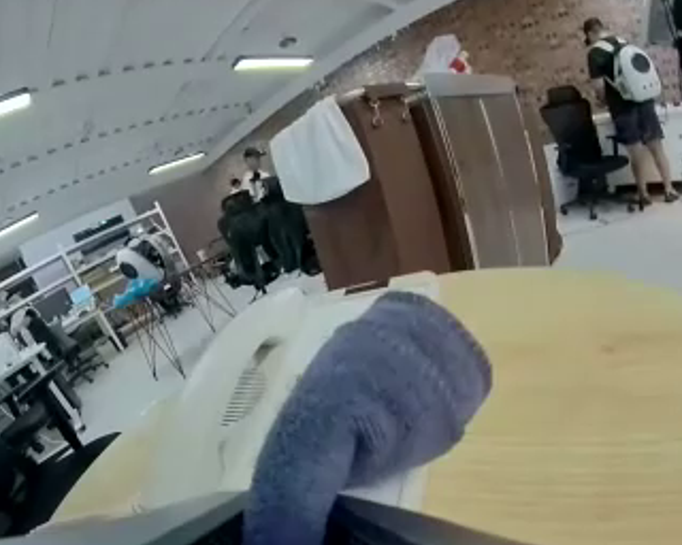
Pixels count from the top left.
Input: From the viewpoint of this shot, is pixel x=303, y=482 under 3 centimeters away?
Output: No.
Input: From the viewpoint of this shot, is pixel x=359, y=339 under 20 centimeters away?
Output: Yes.
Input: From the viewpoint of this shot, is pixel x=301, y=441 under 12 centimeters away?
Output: Yes.
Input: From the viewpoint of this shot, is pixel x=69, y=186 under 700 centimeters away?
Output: Yes.
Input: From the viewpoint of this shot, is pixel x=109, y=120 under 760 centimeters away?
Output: Yes.
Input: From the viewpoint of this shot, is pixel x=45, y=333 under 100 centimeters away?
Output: No.
